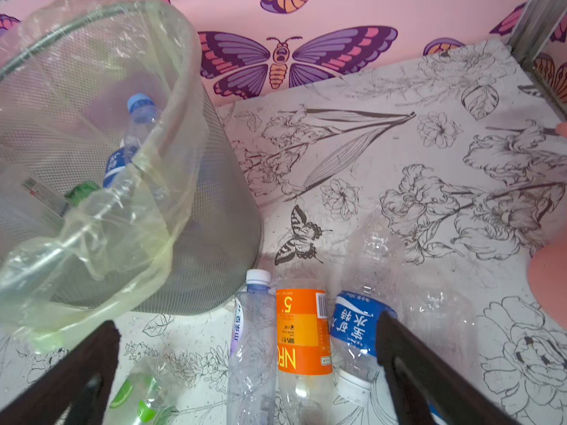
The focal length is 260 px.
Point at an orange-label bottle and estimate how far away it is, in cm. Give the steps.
Location: (304, 354)
Edges: (278, 333), (328, 331)
Span in pixels = sqrt((328 - 278)**2 + (333 - 331)**2) = 50 px
Real span ~ 5.4 cm
Distance from the camera = focal length * real span / span in pixels = 260 * 5.4 / 50 = 28.1 cm
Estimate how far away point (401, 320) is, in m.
0.307
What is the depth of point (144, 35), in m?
0.261
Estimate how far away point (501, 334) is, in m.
0.276
